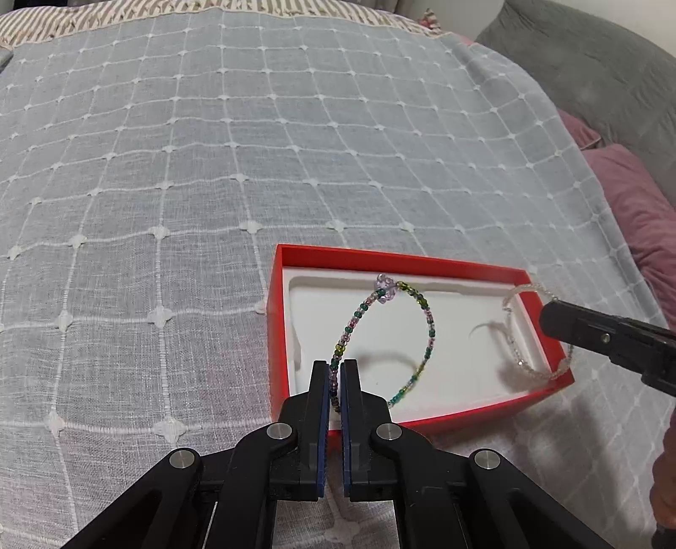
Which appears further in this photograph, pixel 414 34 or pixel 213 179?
pixel 414 34

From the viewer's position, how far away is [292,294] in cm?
15.4

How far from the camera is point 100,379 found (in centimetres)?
13.0

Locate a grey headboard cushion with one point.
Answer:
(592,85)

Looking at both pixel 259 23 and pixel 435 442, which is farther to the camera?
pixel 259 23

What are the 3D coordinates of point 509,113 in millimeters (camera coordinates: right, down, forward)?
(338, -335, 478)

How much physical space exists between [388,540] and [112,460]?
0.497 ft

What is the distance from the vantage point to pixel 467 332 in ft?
0.57

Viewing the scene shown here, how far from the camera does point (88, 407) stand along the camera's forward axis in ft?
0.39

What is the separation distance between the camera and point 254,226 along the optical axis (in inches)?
9.05

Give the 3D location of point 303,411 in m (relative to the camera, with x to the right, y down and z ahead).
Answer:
(-0.011, 0.040, 0.089)

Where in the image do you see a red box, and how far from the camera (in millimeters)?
[380,263], 171 millimeters

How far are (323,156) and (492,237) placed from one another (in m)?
0.22

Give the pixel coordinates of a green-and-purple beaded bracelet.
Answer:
(429, 321)

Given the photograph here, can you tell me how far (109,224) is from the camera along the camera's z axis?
0.20 m

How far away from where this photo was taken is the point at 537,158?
0.46m

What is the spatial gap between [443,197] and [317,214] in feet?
0.58

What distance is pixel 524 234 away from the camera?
1.138 ft

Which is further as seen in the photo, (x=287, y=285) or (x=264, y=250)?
(x=264, y=250)

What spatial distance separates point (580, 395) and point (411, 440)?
0.26m
